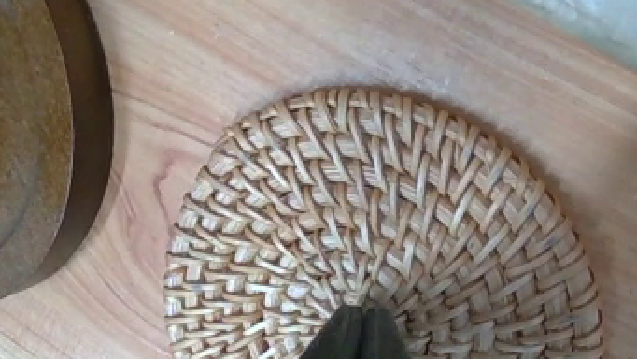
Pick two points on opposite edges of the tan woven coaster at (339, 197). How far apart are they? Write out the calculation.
True size ≈ 9.0 cm
Edge pixels: (172, 244), (592, 282)
Apparent size = √((592 - 172)² + (282 - 244)²) = 422 px
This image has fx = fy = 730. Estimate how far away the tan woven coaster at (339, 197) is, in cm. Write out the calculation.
Distance from the camera = focal length · true size / apparent size = 730 · 9.0 / 422 = 15.6 cm
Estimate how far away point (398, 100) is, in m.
0.139
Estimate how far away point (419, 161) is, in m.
0.140
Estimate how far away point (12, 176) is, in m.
0.169
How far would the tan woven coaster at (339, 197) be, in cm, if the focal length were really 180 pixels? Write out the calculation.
Distance from the camera = focal length · true size / apparent size = 180 · 9.0 / 422 = 3.8 cm
